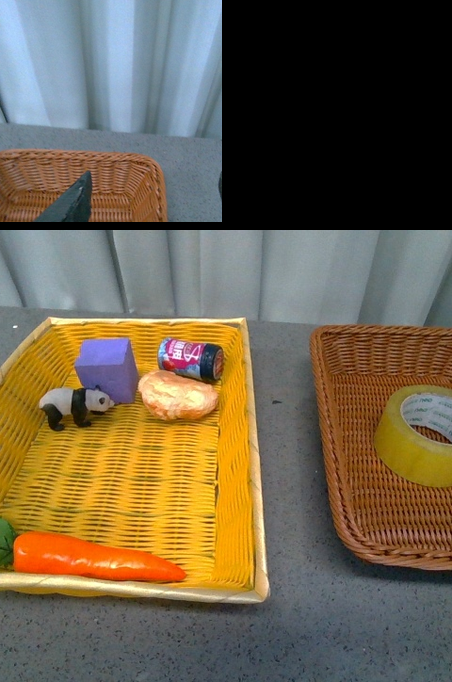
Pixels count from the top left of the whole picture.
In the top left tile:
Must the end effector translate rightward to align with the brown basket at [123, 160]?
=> no
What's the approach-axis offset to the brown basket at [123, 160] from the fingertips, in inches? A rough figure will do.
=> 7
